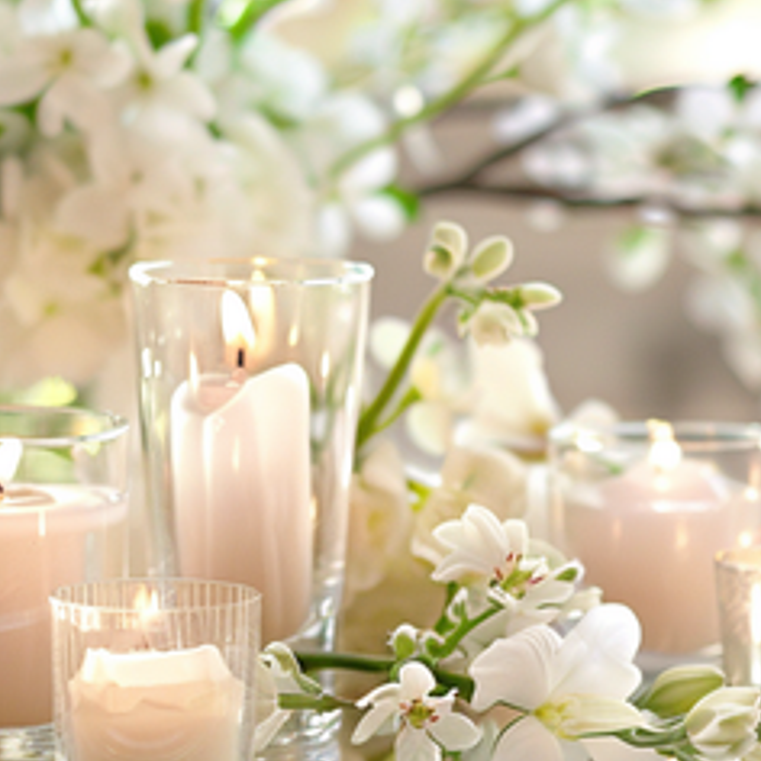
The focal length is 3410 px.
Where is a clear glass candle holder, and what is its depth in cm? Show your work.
Location: (253, 427)
Opposite edges: (240, 259), (269, 640)
Size in pixels = sqrt((269 - 240)^2 + (640 - 259)^2) = 382 px
Actual size: about 12.7 cm
Depth = focal length * actual size / size in pixels = 3410 * 12.7 / 382 = 113.4 cm
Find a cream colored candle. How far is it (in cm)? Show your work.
Location: (246, 478)
Opposite edges: (227, 291), (266, 640)
Size in pixels = sqrt((266 - 227)^2 + (640 - 291)^2) = 351 px
Actual size: about 11.6 cm
Depth = focal length * actual size / size in pixels = 3410 * 11.6 / 351 = 112.7 cm
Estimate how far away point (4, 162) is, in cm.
132.4
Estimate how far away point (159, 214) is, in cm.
131.5
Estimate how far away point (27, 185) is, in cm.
132.5
